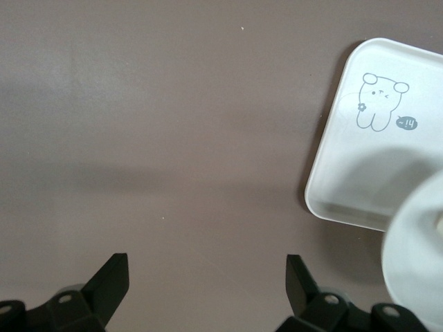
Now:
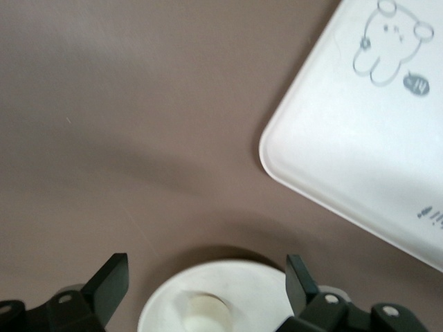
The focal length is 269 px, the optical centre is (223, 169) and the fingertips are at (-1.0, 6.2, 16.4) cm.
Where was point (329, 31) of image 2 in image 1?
[334, 108]
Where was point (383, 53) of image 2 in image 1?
[376, 110]
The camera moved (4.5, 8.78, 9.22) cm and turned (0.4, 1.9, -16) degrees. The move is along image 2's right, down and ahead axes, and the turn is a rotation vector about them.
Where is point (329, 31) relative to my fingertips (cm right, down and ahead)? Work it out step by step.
Same point in image 1: (334, 108)
Lens distortion: small
With the camera's turn undone = (334, 108) rotated by (-0.4, -1.9, 16) degrees = (336, 142)
Disparity in y = 142 - 31 = 111 px
Pixels from centre = 142 - 169 = -27 px
Depth = (focal length * move down - pixels from centre * move ahead) / disparity = (269 * 8.78 - (-27) * 9.22) / 111 = (2361.82 - (-248.94)) / 111 = 2610.76 / 111 = 23.5 cm
Right of the camera = (x - centre x) * depth / focal length = (329 - 223) * 23.5 / 269 = 9.3 cm
Down from the camera = (y - centre y) * depth / focal length = (31 - 169) * 23.5 / 269 = -12.1 cm
Offset = (right, down, depth) - fingertips = (9.3, -12.1, 23.5) - (-1.0, 6.2, 16.4) = (10.3, -18.3, 7.1) cm
Between the fingers? no
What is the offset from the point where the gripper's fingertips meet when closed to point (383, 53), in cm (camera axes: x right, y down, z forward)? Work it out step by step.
Same point in image 1: (376, 110)
Lens distortion: small
With the camera's turn undone = (376, 110) rotated by (-0.4, -1.9, 16) degrees = (374, 155)
Disparity in y = 155 - 53 = 102 px
Pixels from centre = 155 - 169 = -14 px
Depth = (focal length * move down - pixels from centre * move ahead) / disparity = (269 * 8.78 - (-14) * 9.22) / 102 = (2361.82 - (-129.08)) / 102 = 2490.9 / 102 = 24.4 cm
Right of the camera = (x - centre x) * depth / focal length = (383 - 223) * 24.4 / 269 = 14.5 cm
Down from the camera = (y - centre y) * depth / focal length = (53 - 169) * 24.4 / 269 = -10.5 cm
Offset = (right, down, depth) - fingertips = (14.5, -10.5, 24.4) - (-1.0, 6.2, 16.4) = (15.5, -16.7, 8.0) cm
Between the fingers? no
